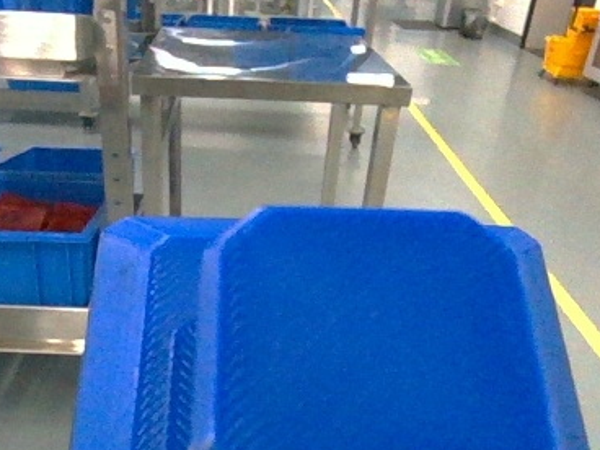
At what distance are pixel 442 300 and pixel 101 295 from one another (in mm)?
35

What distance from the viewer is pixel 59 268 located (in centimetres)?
126.4

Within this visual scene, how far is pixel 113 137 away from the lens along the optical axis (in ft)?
4.106

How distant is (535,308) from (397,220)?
15mm

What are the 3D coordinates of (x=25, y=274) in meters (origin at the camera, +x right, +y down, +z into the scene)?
(-0.546, 0.097, 1.263)

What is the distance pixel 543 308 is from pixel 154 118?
4.278ft

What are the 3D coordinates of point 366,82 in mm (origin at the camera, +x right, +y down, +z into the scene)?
(125, -276, 1358)

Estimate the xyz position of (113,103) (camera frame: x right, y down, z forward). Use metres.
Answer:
(-0.347, -0.224, 1.229)

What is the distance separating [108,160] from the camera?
1.271 metres

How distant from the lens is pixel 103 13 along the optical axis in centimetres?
116.6

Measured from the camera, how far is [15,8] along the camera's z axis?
104.5 centimetres

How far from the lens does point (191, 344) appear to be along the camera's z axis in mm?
68

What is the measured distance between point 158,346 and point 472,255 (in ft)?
0.108

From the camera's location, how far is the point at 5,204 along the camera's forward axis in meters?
1.610

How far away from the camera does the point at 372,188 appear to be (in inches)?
56.02

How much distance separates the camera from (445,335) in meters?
0.062
